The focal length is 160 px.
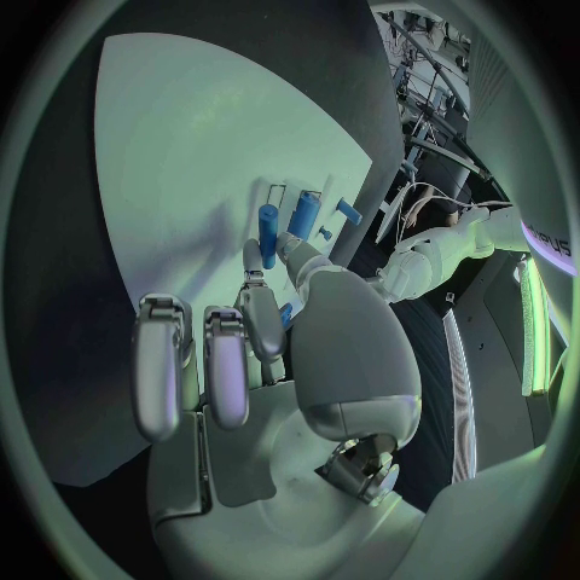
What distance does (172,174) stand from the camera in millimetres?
71

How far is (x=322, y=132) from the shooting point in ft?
0.44

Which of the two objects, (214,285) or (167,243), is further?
(214,285)

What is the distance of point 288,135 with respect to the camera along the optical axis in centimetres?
11.3

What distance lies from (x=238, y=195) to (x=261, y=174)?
0.078ft

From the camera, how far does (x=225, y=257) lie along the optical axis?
14.4cm

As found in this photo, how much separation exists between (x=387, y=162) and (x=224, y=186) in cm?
47.2

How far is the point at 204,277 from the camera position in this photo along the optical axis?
137 mm

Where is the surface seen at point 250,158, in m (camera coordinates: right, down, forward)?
(-0.026, -0.077, 0.104)

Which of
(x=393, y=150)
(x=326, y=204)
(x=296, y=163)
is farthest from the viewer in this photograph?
(x=393, y=150)

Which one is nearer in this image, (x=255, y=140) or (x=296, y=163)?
(x=255, y=140)

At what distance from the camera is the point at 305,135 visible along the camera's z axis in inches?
4.91

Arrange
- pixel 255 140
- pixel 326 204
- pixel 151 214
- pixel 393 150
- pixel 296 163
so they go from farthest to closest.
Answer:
pixel 393 150
pixel 326 204
pixel 296 163
pixel 255 140
pixel 151 214

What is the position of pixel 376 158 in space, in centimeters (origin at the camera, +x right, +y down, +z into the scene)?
(20.0, -23.0, 28.2)

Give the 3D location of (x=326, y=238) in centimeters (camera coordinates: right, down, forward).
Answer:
(6.5, -6.4, 24.7)

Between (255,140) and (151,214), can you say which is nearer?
(151,214)

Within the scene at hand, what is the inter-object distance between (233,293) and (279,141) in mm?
136

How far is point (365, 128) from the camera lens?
18.6 centimetres

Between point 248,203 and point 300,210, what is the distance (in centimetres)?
5.1

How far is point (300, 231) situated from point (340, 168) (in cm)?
11.1

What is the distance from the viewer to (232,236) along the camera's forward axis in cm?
13.6

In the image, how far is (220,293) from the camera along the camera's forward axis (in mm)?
167

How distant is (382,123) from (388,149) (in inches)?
5.06
